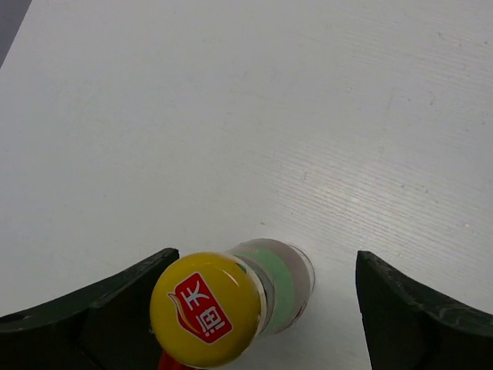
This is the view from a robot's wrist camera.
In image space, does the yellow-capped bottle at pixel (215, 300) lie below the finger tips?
Yes.

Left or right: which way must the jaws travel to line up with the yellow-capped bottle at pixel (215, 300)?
Left.

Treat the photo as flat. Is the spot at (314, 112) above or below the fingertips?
Above.

